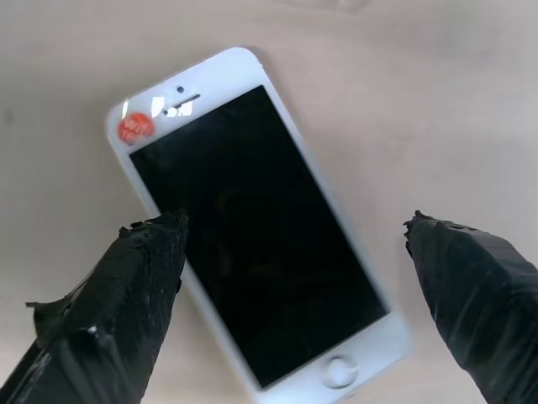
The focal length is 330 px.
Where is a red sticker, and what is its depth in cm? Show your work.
Position in the image: (137, 125)
Endpoints: (119, 134), (151, 120)
Apparent size = sqrt((151 - 119)^2 + (134 - 120)^2) = 35 px
Actual size ≈ 1.2 cm
Depth = focal length * actual size / apparent size = 330 * 1.2 / 35 = 11.3 cm
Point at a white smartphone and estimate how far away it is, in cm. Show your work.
Position in the image: (346, 338)
Endpoints: (183, 277), (331, 194)
Apparent size = sqrt((331 - 183)^2 + (277 - 194)^2) = 170 px
Actual size ≈ 5.6 cm
Depth = focal length * actual size / apparent size = 330 * 5.6 / 170 = 10.9 cm
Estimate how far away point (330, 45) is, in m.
0.122
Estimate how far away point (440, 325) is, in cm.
8.7
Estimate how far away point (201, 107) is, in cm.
11.4
